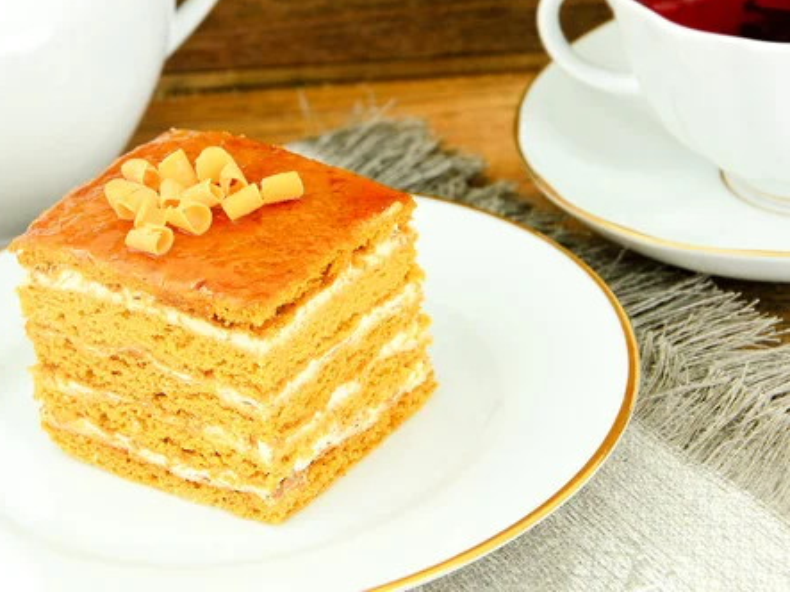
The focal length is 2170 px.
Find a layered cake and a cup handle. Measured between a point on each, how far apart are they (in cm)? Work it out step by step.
Layered cake: at (225, 320), depth ≈ 45.6 cm
Cup handle: at (560, 40), depth ≈ 56.3 cm
Difference in the image plane ≈ 11.0 cm
Depth difference = 56.3 - 45.6 = 10.7 cm
Total distance = √(difference in the image plane² + depth difference²) = √(11.0² + 10.7²) = 15.3 cm
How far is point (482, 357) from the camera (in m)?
0.511
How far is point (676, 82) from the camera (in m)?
0.521
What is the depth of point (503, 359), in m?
0.506
